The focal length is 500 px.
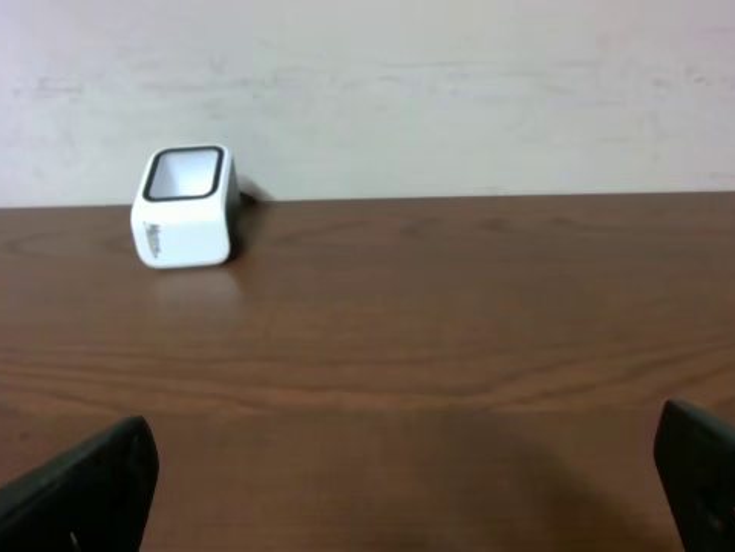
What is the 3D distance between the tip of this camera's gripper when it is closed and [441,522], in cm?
18.4

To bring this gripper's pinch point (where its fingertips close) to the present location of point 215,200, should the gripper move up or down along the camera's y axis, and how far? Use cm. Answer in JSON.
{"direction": "up", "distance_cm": 10.5}

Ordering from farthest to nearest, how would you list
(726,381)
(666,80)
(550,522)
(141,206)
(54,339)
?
(666,80)
(141,206)
(54,339)
(726,381)
(550,522)

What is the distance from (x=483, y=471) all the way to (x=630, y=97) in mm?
454

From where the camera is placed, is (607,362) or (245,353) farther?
(245,353)

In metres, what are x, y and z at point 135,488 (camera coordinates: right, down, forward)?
(-0.042, 0.038, 0.092)

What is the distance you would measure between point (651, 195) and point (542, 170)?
13.4 cm

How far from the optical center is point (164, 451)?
1.000ft

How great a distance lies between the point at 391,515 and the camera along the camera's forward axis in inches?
10.11

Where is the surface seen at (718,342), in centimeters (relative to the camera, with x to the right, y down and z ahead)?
(25.7, 4.9, 34.7)

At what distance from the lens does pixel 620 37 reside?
1.630 ft

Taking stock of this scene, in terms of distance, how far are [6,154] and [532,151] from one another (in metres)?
0.626

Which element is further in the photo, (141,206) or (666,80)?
(666,80)

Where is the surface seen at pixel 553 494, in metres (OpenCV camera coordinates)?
(0.099, 0.116, 0.258)

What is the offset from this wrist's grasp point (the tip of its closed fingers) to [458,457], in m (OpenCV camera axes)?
(0.047, 0.070, 0.188)

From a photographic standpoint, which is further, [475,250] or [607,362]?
[475,250]

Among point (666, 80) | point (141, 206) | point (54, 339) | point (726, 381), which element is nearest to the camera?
point (726, 381)

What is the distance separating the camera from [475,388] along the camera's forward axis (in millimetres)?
328

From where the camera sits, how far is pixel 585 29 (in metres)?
0.495

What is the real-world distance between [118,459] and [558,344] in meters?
0.328

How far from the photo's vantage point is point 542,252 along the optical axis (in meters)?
0.475

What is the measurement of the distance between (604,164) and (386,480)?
1.524 ft

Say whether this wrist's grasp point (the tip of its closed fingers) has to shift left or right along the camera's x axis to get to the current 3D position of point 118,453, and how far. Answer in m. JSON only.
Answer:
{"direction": "left", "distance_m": 0.048}

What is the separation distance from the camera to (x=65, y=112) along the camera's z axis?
585mm

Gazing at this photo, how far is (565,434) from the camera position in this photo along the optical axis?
0.290 meters

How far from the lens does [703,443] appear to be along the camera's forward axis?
0.254ft

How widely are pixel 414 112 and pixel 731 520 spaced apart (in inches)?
20.70
